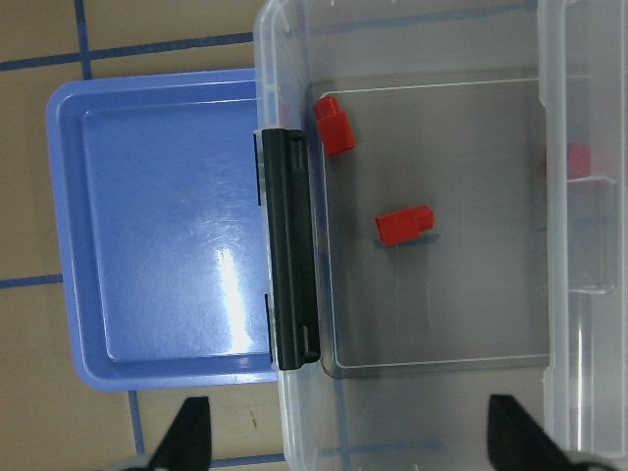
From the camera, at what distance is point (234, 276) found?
20.02 inches

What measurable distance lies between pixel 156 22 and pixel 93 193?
20.0 cm

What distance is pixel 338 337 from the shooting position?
51.1 cm

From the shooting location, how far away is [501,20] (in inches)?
18.91

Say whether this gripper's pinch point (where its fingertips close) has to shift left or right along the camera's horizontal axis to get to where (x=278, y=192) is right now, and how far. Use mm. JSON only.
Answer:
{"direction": "left", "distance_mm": 41}

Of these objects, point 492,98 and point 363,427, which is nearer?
point 492,98

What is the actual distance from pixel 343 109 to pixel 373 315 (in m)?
0.229

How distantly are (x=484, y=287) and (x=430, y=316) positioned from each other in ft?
0.223

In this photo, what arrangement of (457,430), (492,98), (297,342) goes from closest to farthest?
(297,342) → (492,98) → (457,430)

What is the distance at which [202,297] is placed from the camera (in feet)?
1.677

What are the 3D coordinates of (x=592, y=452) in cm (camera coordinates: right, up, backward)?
(21.7, -17.3, -35.8)

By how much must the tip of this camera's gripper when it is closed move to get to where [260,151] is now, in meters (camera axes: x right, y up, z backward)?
(-0.055, 0.121, -0.178)

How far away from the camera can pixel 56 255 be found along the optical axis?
1.680ft

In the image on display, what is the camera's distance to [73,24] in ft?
1.614

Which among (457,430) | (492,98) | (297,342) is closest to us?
(297,342)

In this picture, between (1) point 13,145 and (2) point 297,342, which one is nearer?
(2) point 297,342

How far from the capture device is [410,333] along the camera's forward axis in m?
0.510

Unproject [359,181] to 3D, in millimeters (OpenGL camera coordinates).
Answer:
(45, 59, -496)

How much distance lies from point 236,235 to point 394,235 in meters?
0.173

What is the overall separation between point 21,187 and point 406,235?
0.429 metres

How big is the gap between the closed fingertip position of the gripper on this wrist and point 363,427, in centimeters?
39.7

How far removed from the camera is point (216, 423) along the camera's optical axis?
1.721 feet

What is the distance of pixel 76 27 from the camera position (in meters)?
0.492

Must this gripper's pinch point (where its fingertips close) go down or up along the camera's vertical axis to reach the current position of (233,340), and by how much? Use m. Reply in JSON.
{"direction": "down", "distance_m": 0.061}

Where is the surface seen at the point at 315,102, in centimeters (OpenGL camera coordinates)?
(-0.3, 14.3, -48.9)

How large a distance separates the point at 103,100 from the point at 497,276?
1.528ft

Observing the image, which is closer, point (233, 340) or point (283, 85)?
point (283, 85)
